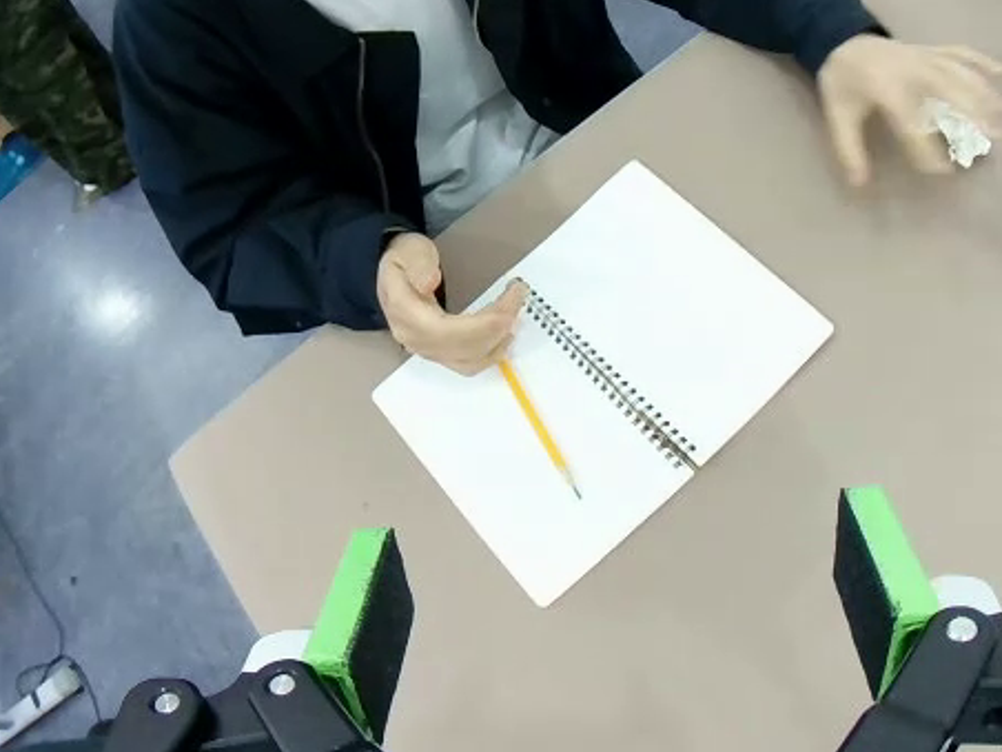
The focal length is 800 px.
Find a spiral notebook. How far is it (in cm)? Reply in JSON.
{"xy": [659, 336], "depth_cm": 57.6}
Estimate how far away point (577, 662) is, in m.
0.50
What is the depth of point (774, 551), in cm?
50.1
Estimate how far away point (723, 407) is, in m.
0.55
